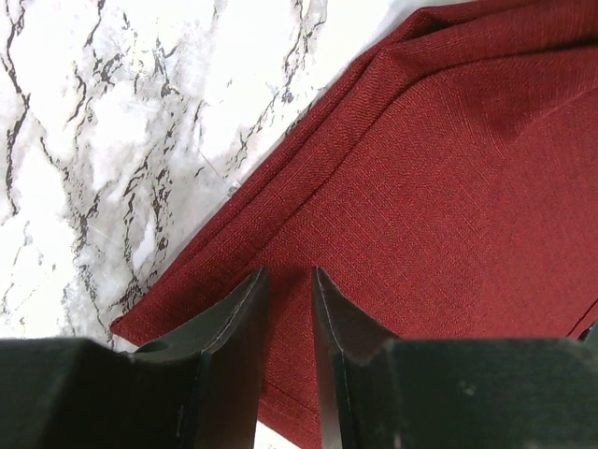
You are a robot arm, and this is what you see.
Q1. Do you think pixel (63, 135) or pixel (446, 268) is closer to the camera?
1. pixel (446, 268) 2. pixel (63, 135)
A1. 2.

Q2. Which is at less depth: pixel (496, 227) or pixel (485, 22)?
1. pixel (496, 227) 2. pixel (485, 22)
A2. 2.

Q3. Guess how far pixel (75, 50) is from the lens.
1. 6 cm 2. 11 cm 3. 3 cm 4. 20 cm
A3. 2.

